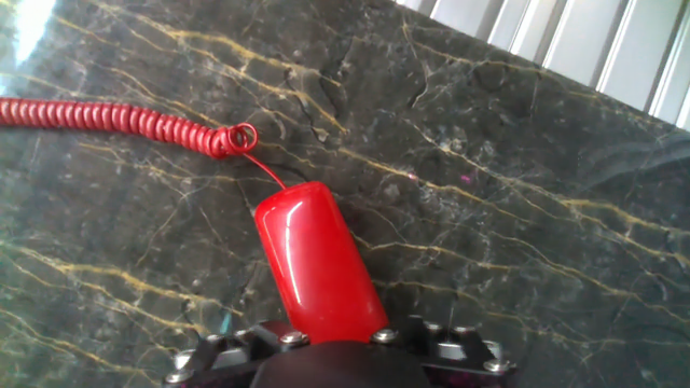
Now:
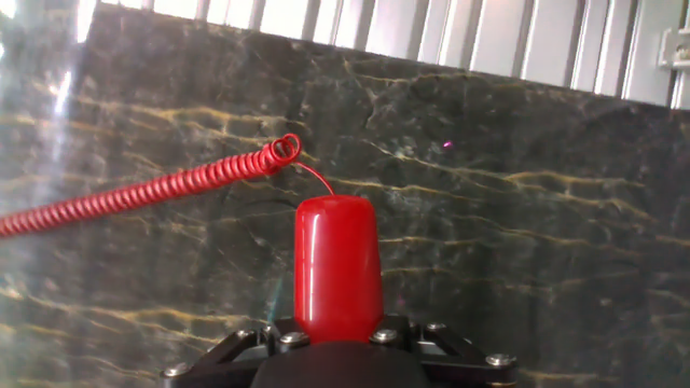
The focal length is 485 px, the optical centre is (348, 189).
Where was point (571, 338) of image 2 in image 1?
out of view
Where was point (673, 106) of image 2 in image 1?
out of view
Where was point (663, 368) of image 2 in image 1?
out of view
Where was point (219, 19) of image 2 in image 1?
out of view
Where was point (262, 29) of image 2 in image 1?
out of view
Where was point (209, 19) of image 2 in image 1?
out of view
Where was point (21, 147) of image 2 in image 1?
out of view
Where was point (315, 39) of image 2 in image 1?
out of view
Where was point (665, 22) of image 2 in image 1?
out of view
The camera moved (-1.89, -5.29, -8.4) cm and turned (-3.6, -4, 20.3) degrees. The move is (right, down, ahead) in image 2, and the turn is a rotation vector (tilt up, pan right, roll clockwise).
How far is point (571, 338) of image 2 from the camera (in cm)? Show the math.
Same point in image 1: out of view, so can't triangulate
Depth ≈ 37.3 cm
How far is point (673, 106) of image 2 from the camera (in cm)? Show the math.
Same point in image 1: out of view, so can't triangulate
Depth ≈ 38.0 cm
